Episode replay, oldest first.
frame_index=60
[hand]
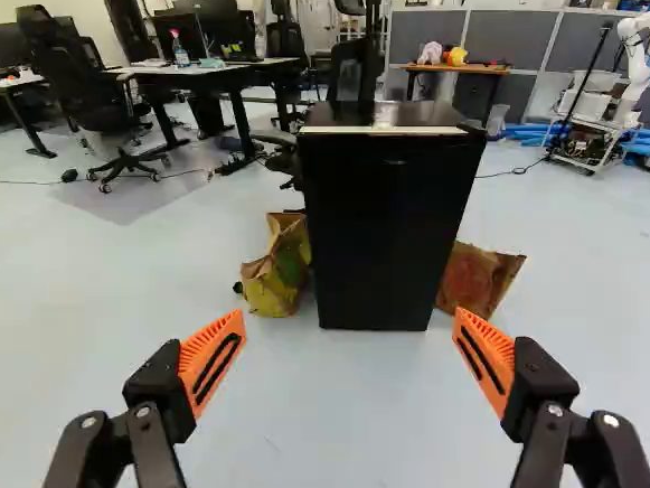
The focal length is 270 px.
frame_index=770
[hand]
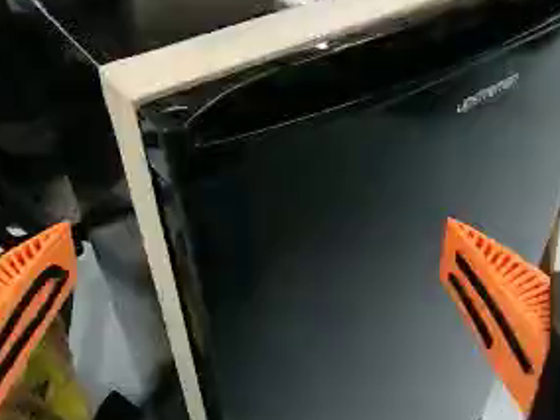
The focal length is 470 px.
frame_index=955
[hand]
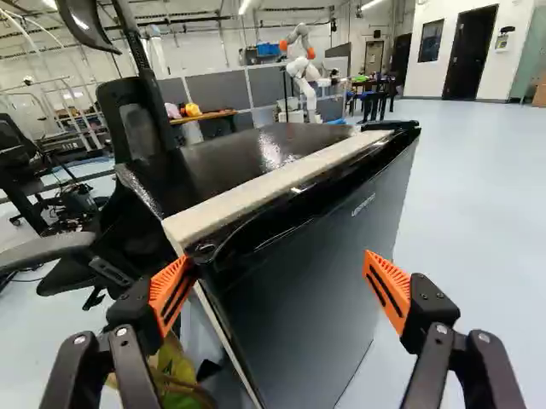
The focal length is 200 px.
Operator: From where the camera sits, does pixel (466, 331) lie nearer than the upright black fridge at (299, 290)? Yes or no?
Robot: no
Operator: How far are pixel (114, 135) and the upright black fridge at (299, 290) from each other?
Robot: 0.572 metres
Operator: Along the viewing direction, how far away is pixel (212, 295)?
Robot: 0.162 metres
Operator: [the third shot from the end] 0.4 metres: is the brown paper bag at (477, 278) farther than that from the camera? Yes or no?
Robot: yes
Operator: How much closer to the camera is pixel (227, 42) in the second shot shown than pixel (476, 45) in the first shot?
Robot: 2.413 metres
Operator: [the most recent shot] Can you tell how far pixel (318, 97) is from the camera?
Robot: 3.279 metres
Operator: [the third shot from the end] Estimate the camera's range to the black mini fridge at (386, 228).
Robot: 0.786 metres
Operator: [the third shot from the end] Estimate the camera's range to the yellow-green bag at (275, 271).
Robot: 1.153 metres
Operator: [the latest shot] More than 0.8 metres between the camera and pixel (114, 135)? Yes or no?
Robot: no
